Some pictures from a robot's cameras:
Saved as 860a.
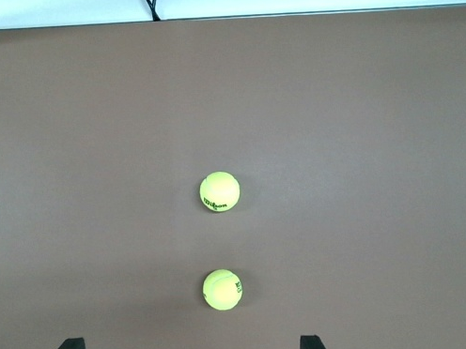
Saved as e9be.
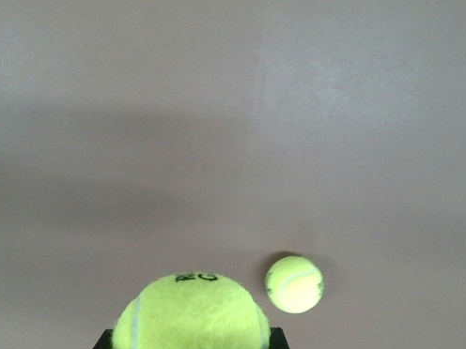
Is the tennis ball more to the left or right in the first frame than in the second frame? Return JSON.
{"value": "left"}
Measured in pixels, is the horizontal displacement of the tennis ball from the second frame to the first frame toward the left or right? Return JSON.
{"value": "left"}
